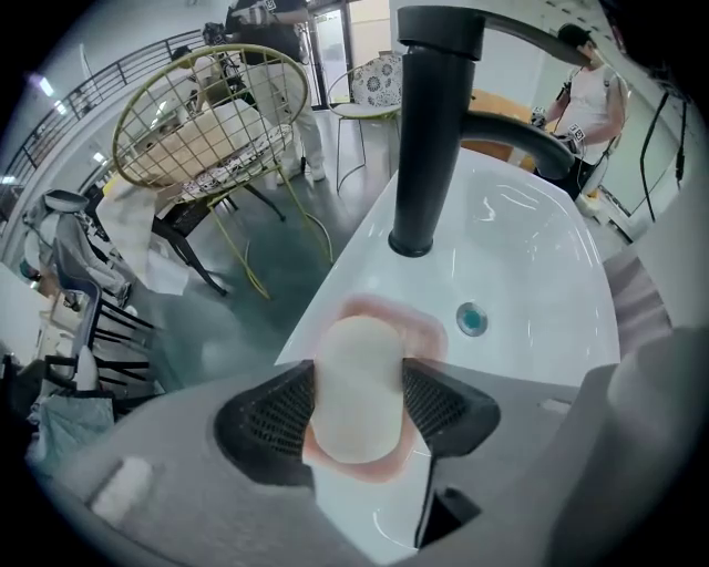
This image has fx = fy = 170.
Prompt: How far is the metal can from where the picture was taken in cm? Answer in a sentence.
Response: I can't see the metal can here.

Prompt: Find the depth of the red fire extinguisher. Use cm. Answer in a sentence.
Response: This photo doesn't show any red fire extinguisher.

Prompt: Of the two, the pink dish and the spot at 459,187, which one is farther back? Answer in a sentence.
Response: The spot at 459,187 is more distant.

